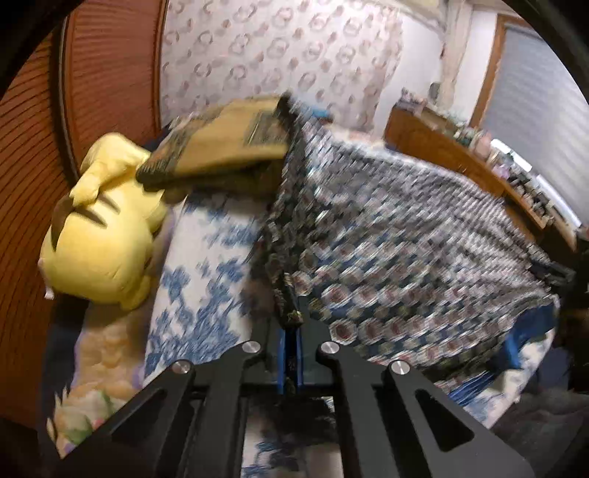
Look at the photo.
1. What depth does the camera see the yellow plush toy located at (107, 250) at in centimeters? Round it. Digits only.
26
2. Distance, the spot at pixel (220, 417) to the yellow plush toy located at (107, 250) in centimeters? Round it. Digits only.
34
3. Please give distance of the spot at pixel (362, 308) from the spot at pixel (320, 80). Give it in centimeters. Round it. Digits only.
217
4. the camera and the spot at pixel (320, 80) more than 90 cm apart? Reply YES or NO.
YES
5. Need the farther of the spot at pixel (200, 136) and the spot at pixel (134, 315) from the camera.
spot at pixel (134, 315)
